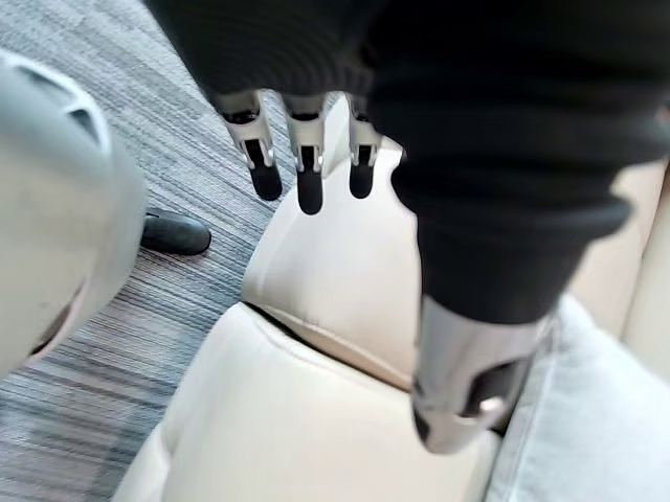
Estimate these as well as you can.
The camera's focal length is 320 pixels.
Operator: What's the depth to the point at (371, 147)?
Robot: Roughly 14.1cm.
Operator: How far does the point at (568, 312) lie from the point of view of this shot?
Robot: Looks like 39.0cm.
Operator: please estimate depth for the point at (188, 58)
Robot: I'd say 7.2cm.
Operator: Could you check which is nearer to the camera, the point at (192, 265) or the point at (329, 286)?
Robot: The point at (329, 286), by the look of it.
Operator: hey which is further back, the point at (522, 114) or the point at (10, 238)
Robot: I think the point at (10, 238).
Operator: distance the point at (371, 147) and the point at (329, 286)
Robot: Roughly 16.0cm in a straight line.
